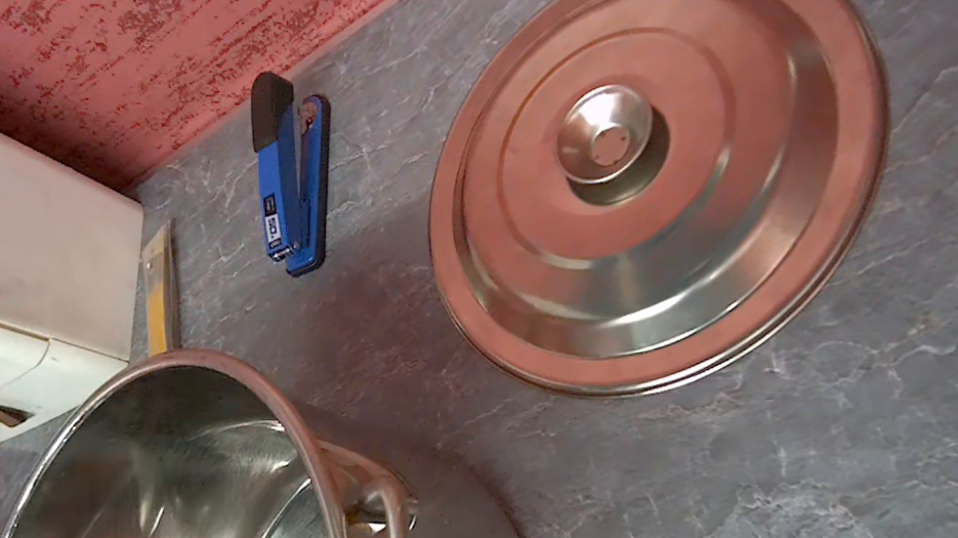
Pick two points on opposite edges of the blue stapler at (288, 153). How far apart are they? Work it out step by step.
Real size ≈ 14.6 cm
Edge pixels: (288, 83), (288, 274)
Size in pixels = 274 - 83 = 191 px
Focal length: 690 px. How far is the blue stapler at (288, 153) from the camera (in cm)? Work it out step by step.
Depth = focal length · real size / size in pixels = 690 · 14.6 / 191 = 52.7 cm
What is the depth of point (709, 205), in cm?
35.4
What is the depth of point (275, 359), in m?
0.541
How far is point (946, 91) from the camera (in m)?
0.318
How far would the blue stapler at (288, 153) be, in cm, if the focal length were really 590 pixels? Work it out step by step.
Depth = focal length · real size / size in pixels = 590 · 14.6 / 191 = 45.1 cm
